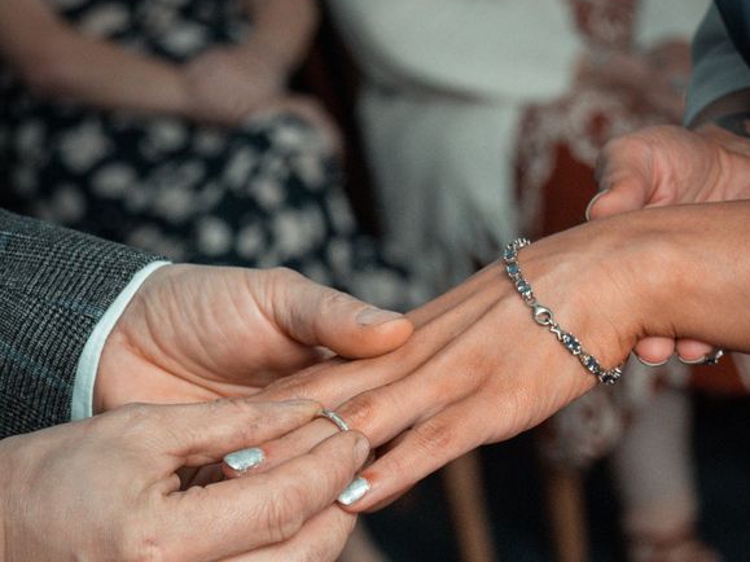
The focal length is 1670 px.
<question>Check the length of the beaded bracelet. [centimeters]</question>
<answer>Approx. 6.5 cm</answer>
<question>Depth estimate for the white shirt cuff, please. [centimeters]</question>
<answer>Approx. 65.7 cm</answer>
